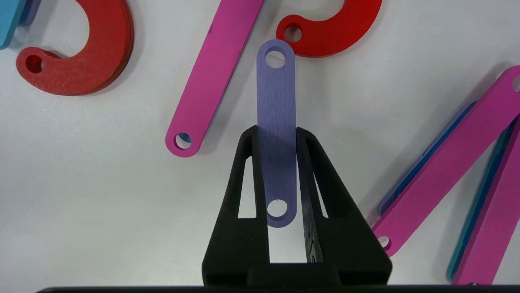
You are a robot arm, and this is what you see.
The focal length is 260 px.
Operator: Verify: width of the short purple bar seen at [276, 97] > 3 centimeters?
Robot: no
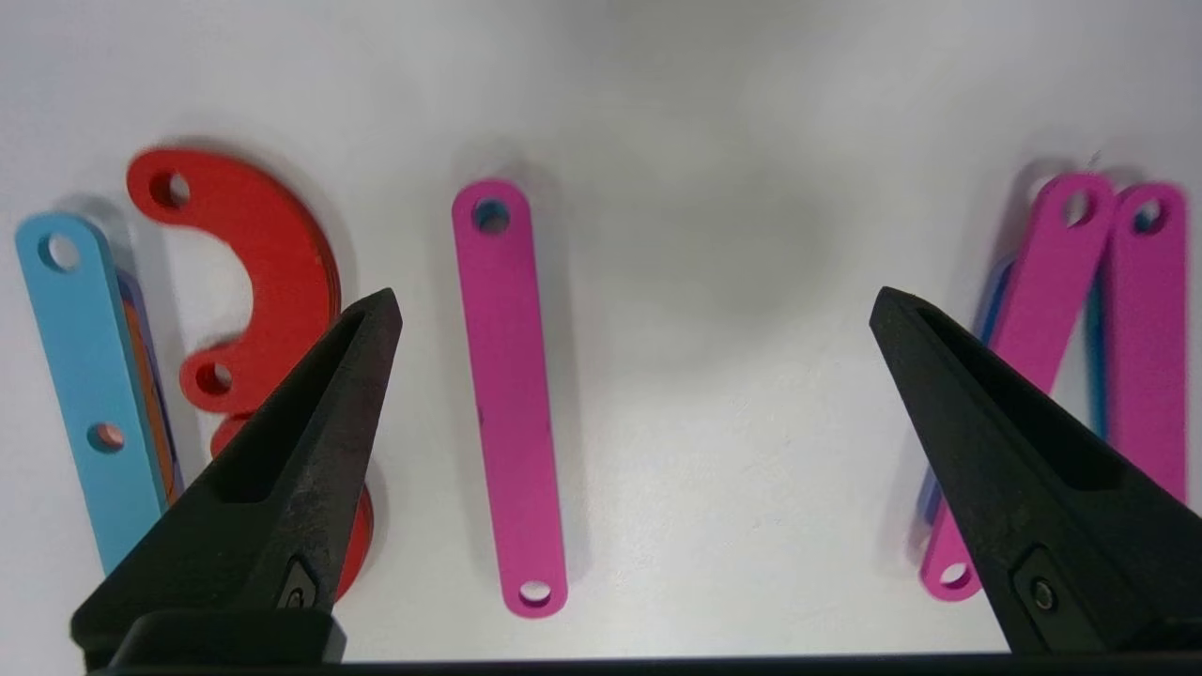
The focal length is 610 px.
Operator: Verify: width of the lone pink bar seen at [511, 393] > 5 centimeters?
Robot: no
